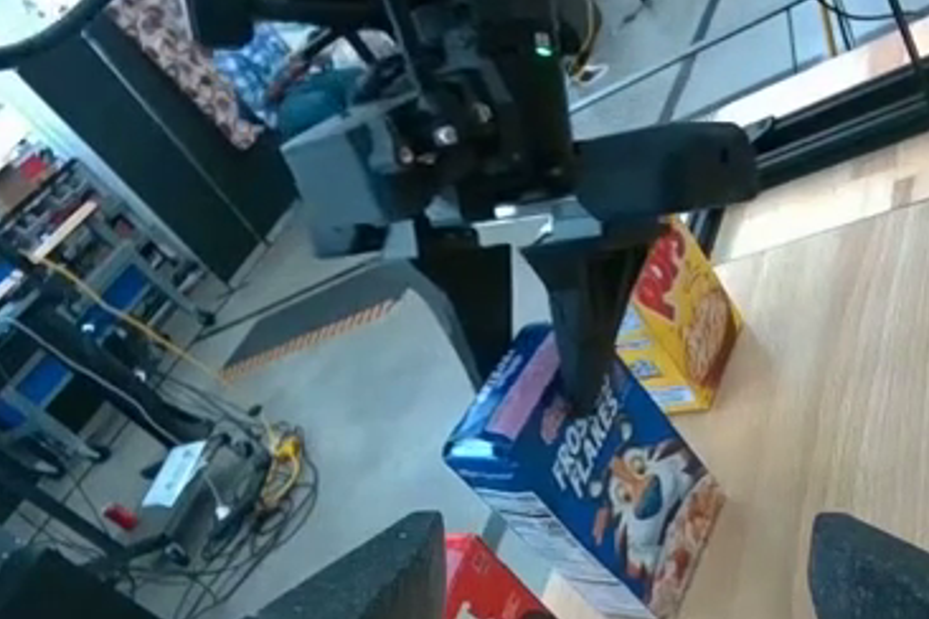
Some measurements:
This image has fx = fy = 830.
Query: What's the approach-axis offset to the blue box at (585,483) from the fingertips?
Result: It's 7.8 inches.
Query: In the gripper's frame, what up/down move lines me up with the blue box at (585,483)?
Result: Move 3.3 inches down.
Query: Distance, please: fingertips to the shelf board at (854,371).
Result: approx 12.5 inches
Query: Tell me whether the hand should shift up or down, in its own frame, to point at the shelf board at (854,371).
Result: Move the gripper down.
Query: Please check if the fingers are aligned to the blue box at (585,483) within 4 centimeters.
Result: no
